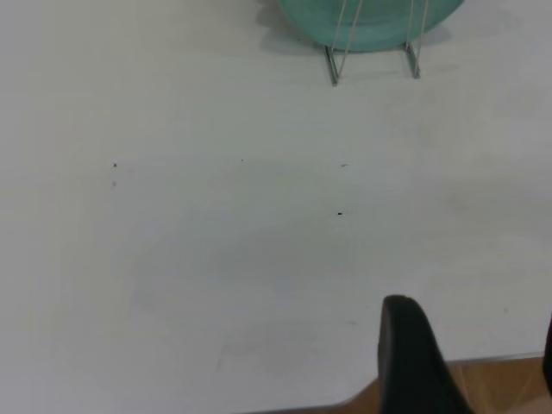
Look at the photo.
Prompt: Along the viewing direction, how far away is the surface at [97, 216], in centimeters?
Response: About 47.1 cm.

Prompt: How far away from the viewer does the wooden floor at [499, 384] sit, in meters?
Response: Roughly 0.406 m from the viewpoint.

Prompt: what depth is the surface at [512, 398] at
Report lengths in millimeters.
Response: Depth: 401 mm.

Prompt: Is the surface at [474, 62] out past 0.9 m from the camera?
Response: no

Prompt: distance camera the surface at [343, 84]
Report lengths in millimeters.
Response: Maybe 538 mm.

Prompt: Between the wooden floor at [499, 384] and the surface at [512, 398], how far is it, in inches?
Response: About 0.5 in, straight-line.

